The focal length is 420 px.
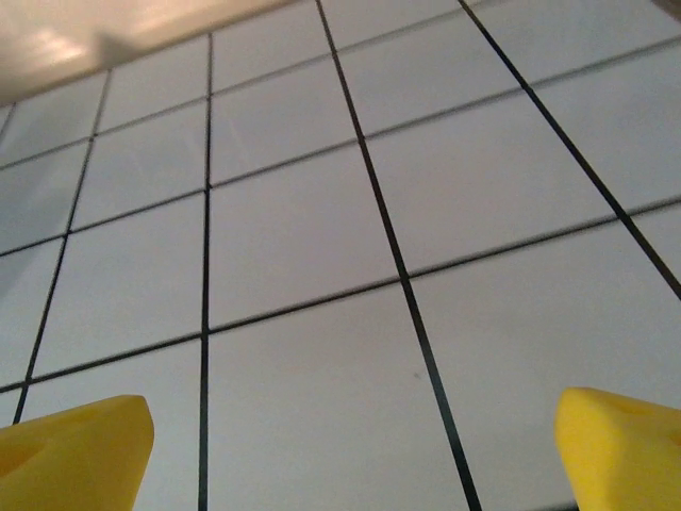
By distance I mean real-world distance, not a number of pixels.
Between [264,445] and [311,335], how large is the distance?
4.9cm

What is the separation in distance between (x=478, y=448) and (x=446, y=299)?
61 mm

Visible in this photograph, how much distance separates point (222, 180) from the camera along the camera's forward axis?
26.3cm

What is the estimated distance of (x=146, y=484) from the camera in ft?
0.56

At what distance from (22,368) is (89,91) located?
0.26 meters

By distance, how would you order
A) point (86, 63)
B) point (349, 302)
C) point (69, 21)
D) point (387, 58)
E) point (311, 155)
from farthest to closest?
point (86, 63) > point (69, 21) > point (387, 58) > point (311, 155) > point (349, 302)

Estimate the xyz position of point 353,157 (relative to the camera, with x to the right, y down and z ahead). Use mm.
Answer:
(8, -60, 247)

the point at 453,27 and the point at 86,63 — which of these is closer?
the point at 453,27

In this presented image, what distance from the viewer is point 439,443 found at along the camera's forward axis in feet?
0.51

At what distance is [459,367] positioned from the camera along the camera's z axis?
16.8cm

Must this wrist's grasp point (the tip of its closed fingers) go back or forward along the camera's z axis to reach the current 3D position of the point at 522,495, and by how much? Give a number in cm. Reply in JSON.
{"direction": "forward", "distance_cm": 4.7}

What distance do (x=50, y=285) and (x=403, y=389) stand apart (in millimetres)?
218

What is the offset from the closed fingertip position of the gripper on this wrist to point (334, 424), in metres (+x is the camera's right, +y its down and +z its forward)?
(-0.004, 0.031, 0.075)

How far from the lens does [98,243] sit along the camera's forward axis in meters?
0.26

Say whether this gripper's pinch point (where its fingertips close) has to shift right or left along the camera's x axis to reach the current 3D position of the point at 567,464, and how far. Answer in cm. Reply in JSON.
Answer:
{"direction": "right", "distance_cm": 4.7}

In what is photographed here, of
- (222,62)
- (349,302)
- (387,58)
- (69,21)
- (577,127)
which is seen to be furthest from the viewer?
(69,21)

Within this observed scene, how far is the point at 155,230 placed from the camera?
9.98 inches

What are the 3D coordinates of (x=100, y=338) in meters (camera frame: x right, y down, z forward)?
(-0.126, 0.041, 0.219)

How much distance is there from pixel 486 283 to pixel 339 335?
0.07 metres

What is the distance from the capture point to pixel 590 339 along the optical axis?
0.16 meters

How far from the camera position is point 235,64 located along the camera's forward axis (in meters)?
0.34

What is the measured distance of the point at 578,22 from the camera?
26.5 cm

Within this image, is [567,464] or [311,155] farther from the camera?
[311,155]

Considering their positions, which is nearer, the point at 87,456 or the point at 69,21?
the point at 87,456

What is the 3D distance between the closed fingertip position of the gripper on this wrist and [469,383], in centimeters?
8.7

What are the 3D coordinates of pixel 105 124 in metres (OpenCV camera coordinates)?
(-0.188, -0.109, 0.335)

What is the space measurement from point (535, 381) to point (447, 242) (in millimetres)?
73
